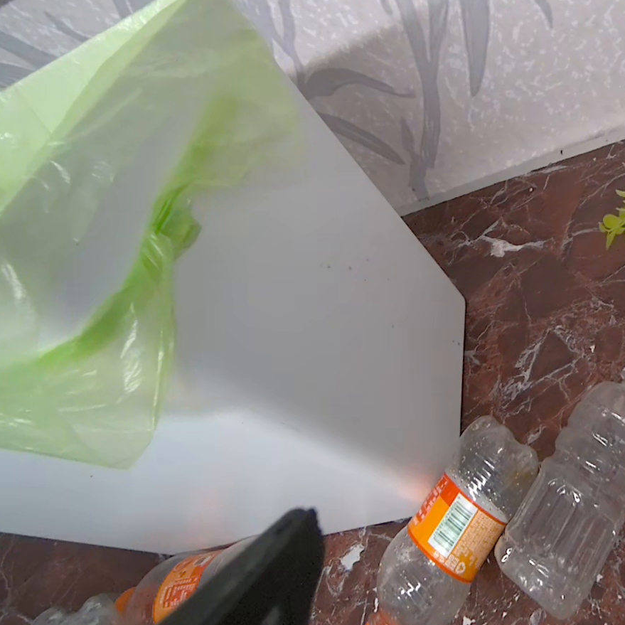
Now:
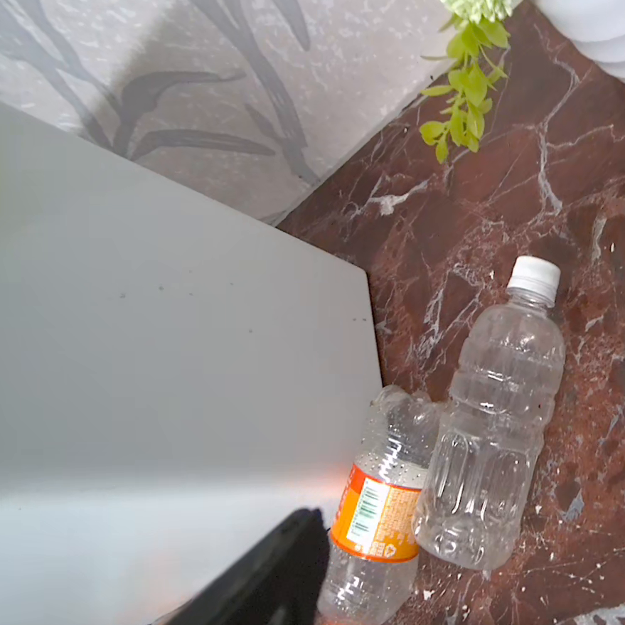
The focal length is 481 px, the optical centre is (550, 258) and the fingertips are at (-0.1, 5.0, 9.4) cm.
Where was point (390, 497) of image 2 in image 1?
[475, 518]
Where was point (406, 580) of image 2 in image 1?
[459, 601]
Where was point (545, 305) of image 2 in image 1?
out of view
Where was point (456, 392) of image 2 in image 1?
[568, 446]
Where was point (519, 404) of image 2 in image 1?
[620, 478]
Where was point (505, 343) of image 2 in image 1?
[618, 418]
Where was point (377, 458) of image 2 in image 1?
[472, 478]
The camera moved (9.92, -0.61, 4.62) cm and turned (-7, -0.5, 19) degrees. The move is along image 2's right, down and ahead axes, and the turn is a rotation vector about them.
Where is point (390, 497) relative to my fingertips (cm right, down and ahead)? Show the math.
In image 1: (475, 518)
Lens distortion: small
With the camera's turn undone = (475, 518) rotated by (7, 0.5, -19) degrees = (558, 456)
Parallax in x = 558 - 390 = 168 px
Pixels from centre = 558 - 550 = 8 px
Depth = (focal length × move right - pixels from centre × move ahead) / parallax = (481 × 9.92 - 8 × 4.62) / 168 = (4771.52 - 36.96) / 168 = 4734.56 / 168 = 28.2 cm
Right of the camera ≈ -9.3 cm
Down from the camera ≈ 13.1 cm
From the fingertips = (right, down, depth) - fingertips = (-9.3, 13.1, 28.2) - (-0.1, 5.0, 9.4) = (-9.2, 8.1, 18.8) cm
Is that point where the fingertips would close? no
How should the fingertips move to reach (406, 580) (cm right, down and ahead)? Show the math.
In image 1: (459, 601)
Lens distortion: small
With the camera's turn undone = (459, 601) rotated by (7, 0.5, -19) degrees = (568, 529)
Parallax in x = 568 - 406 = 162 px
Pixels from centre = 568 - 550 = 18 px
Depth = (focal length × move right - pixels from centre × move ahead) / parallax = (481 × 9.92 - 18 × 4.62) / 162 = (4771.52 - 83.16) / 162 = 4688.36 / 162 = 28.9 cm
Right of the camera ≈ -8.6 cm
Down from the camera ≈ 18.1 cm
From the fingertips = (right, down, depth) - fingertips = (-8.6, 18.1, 28.9) - (-0.1, 5.0, 9.4) = (-8.5, 13.1, 19.5) cm
Is that point where the fingertips would close? no
